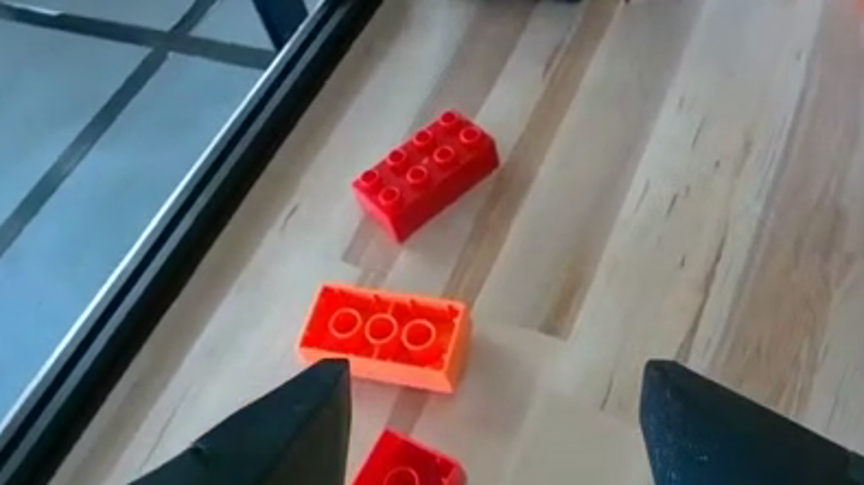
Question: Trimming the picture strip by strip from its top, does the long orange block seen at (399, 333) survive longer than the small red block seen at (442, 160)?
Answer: yes

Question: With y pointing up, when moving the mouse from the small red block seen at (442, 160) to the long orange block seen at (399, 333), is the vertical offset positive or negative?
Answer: negative

